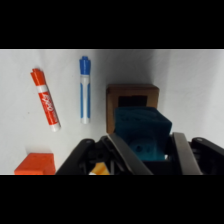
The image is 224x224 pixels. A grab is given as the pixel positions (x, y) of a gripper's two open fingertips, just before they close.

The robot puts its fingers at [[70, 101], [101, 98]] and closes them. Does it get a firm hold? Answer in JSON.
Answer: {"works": true}

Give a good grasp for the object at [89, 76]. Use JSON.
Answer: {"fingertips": [[75, 90], [96, 92]]}

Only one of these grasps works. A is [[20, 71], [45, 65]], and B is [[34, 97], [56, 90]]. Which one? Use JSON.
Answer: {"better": "B", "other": "slips"}

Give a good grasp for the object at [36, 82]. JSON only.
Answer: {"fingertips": [[38, 102], [57, 100]]}

